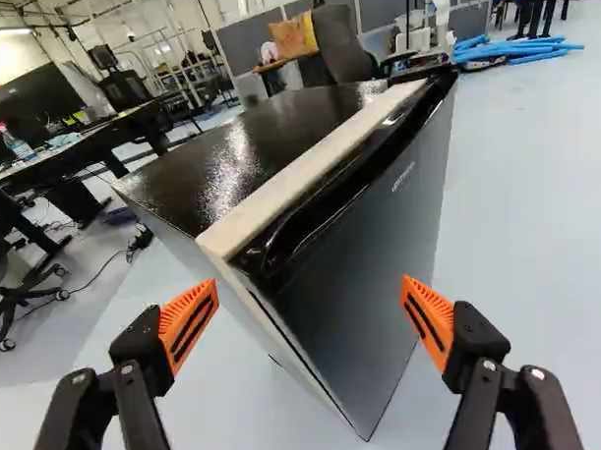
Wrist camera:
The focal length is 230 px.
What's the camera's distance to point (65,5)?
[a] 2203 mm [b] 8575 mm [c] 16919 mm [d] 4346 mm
[d]

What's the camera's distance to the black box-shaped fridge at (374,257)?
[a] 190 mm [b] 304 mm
[b]

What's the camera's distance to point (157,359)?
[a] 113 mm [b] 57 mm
[a]

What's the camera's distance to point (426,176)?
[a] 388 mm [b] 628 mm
[a]

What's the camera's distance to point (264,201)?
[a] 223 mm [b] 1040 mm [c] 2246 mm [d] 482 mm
[a]

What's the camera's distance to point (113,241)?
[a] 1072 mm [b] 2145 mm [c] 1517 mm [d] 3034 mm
[b]

